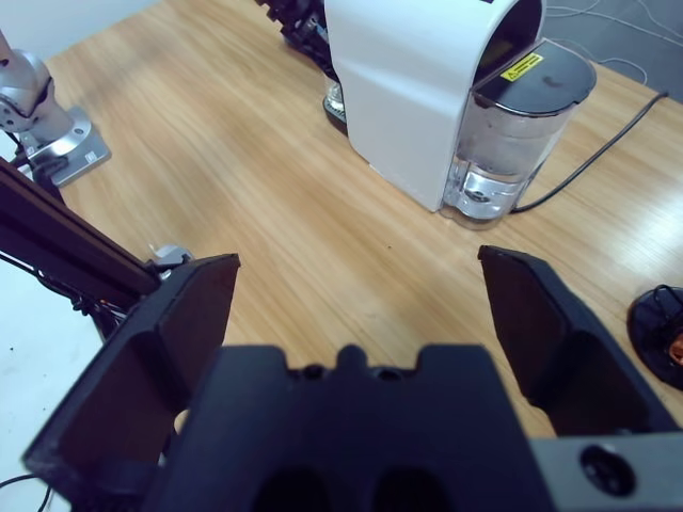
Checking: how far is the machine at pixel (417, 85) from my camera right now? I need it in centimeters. ~29.5 cm
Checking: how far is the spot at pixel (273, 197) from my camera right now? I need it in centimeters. ~44.6 cm
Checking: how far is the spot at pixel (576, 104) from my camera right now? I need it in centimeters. ~24.5 cm
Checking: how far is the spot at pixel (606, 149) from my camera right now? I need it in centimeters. ~42.7 cm
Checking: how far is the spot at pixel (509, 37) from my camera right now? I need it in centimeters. ~28.6 cm
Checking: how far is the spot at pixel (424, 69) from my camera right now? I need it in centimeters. ~28.0 cm
